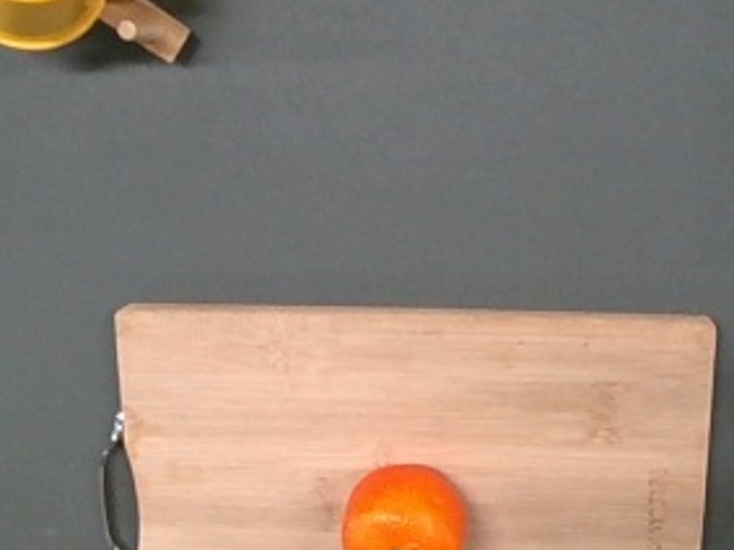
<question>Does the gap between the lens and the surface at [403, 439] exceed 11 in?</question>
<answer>yes</answer>
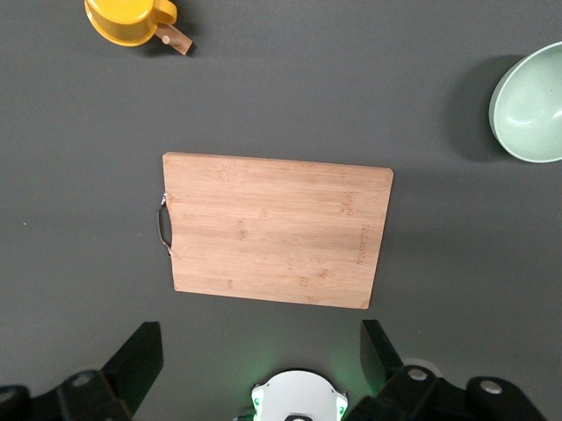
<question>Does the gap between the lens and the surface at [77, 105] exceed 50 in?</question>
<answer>no</answer>
